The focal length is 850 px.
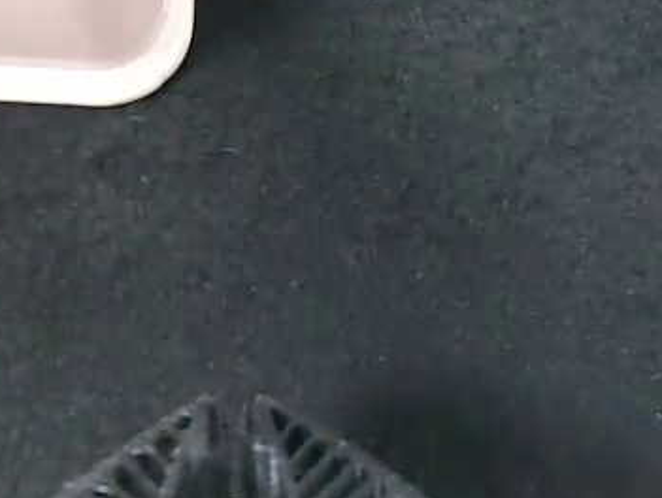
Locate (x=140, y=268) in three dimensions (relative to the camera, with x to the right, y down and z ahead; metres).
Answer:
(-0.037, 0.004, 0.166)

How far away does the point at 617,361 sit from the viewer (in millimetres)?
163

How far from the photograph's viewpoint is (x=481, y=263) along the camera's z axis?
168 mm

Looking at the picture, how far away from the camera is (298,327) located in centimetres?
16.3

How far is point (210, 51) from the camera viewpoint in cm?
18.1

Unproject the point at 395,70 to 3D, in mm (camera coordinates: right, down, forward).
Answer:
(13, -37, 181)

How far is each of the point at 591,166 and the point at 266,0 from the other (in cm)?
7.6

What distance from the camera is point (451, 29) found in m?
0.18

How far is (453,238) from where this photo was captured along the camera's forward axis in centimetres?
17.0

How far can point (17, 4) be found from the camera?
14.9cm

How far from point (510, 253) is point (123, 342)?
0.08m

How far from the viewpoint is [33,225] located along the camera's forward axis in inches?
6.62

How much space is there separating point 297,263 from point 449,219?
3.1 cm

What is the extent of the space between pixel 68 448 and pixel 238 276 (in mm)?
45

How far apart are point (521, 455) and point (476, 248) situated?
41mm

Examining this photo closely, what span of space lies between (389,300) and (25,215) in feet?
0.24

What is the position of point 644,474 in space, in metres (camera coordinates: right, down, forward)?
(0.057, 0.041, 0.156)

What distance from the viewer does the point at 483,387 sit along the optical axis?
16.0 cm
